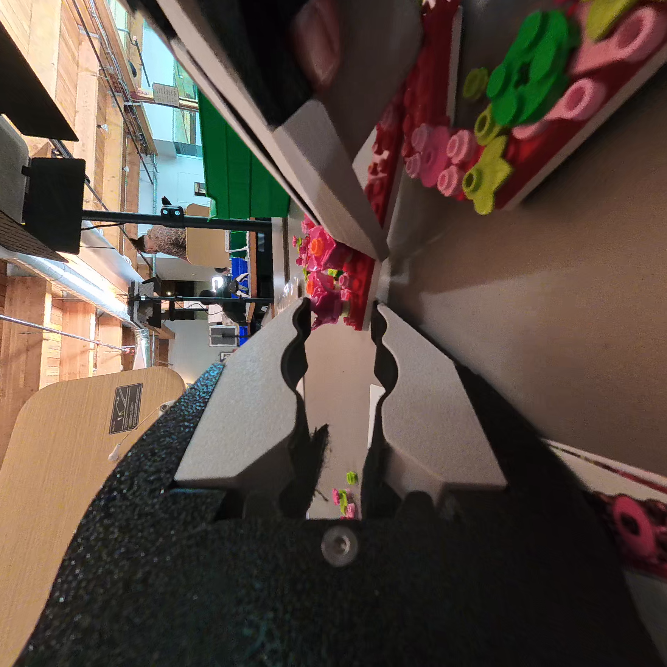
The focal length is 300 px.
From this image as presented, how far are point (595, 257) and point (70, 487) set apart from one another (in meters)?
0.565

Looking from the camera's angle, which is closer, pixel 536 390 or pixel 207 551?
pixel 207 551

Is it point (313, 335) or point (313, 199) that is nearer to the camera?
point (313, 199)

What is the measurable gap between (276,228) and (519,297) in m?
0.520

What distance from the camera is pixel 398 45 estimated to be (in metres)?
0.090

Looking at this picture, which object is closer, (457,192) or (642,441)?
(642,441)

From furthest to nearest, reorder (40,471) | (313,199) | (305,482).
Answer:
1. (40,471)
2. (305,482)
3. (313,199)

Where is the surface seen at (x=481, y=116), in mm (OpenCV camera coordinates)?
(34, -50, 69)

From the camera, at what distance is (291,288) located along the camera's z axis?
1.265 ft

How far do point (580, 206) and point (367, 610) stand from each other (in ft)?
0.280

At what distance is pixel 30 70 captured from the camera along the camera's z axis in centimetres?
41.2

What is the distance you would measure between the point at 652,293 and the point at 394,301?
0.095 meters

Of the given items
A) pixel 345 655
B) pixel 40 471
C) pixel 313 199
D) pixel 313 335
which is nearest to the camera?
pixel 345 655

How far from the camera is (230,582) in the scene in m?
0.046

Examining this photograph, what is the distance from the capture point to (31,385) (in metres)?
3.580

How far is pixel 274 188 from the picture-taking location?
1.270ft

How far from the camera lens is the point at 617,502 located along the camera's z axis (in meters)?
0.058

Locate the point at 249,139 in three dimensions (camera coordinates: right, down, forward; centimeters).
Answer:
(-3.3, -7.6, 12.0)

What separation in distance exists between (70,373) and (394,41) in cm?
614.8

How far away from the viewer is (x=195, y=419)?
76 millimetres

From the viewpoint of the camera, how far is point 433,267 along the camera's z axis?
0.375 ft

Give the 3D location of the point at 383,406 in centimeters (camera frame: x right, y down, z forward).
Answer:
(1.3, 1.9, 8.0)
